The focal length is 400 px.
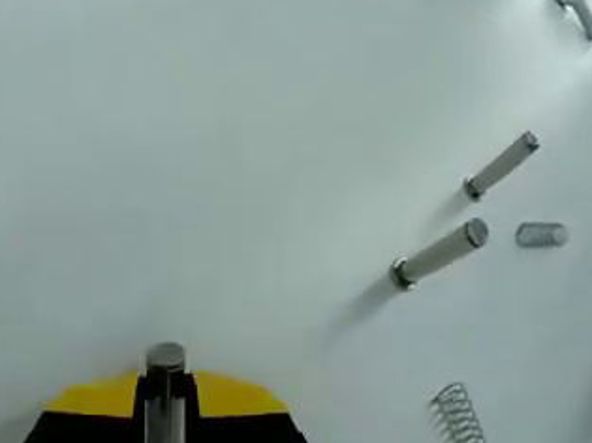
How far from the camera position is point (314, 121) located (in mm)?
222

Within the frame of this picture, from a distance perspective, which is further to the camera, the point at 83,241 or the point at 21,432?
the point at 83,241

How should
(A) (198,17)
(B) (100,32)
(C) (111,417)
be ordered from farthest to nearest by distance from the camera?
(A) (198,17)
(B) (100,32)
(C) (111,417)

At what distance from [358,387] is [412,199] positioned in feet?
0.348

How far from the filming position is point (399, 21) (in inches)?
11.72

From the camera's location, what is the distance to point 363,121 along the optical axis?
0.234 meters

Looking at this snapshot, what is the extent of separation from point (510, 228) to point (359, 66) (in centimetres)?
14.8

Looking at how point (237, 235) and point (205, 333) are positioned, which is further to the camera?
point (237, 235)

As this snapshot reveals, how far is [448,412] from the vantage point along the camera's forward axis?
0.182 metres

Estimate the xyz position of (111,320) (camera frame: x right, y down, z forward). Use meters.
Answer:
(-0.074, 0.042, 0.148)

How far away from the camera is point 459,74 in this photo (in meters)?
0.293

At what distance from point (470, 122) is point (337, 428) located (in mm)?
222

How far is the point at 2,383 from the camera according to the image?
0.396ft

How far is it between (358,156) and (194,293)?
0.117m

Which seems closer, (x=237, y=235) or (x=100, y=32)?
(x=237, y=235)

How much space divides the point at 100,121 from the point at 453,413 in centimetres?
24.1

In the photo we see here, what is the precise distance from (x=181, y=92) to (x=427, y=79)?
18.2 cm

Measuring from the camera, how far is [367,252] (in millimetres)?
200

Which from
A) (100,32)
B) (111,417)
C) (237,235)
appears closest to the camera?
(111,417)

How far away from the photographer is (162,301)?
0.158m

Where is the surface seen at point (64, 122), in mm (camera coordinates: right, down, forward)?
(-116, -51, 173)

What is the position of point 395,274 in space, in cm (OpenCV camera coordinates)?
(5.2, 2.7, 19.8)

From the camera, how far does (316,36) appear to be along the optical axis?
0.255 metres
